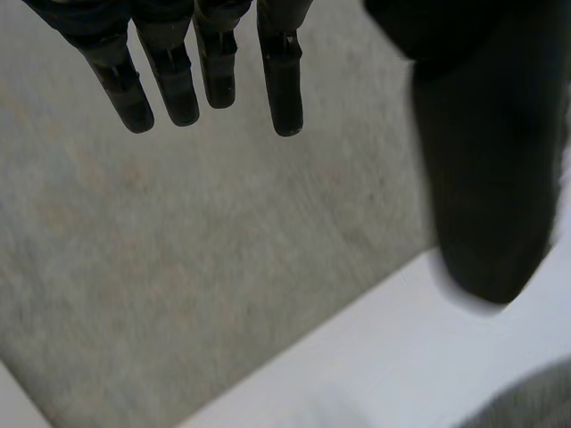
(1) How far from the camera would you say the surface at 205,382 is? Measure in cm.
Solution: 61.4 centimeters
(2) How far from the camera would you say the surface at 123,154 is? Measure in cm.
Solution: 58.2 centimeters
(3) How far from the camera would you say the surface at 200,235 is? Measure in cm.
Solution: 60.9 centimeters
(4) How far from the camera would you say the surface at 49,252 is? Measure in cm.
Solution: 56.2 centimeters
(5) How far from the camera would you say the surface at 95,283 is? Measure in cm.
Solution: 57.6 centimeters
